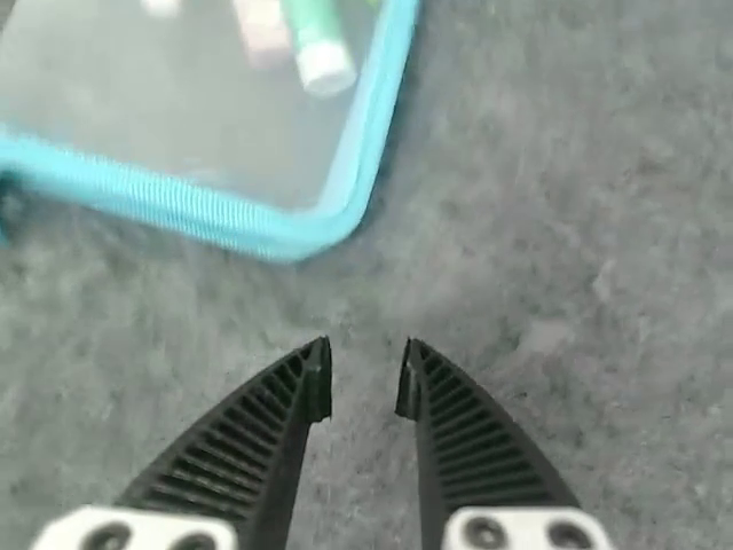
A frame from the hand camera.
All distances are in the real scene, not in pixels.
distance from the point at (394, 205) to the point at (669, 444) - 148 mm.
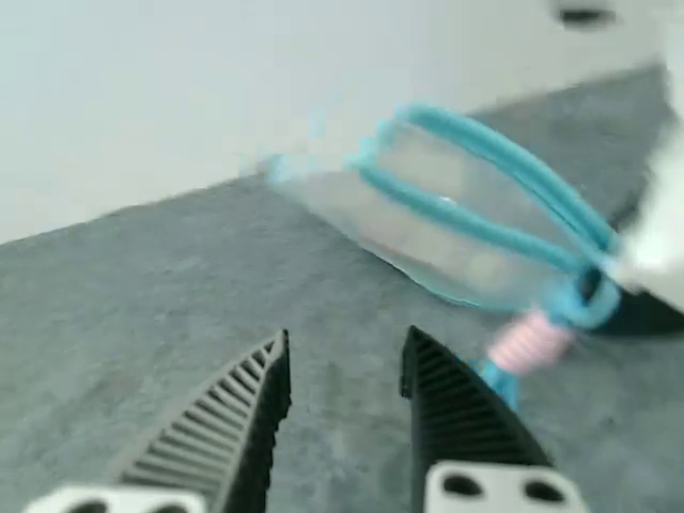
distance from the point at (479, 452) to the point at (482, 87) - 437 mm.
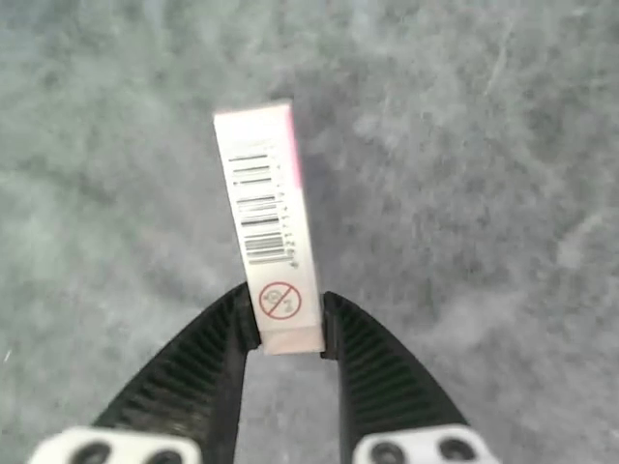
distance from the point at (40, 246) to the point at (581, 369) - 190 mm.
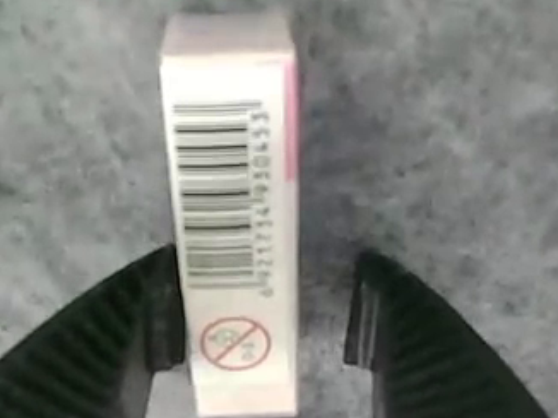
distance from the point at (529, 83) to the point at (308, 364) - 60 mm.
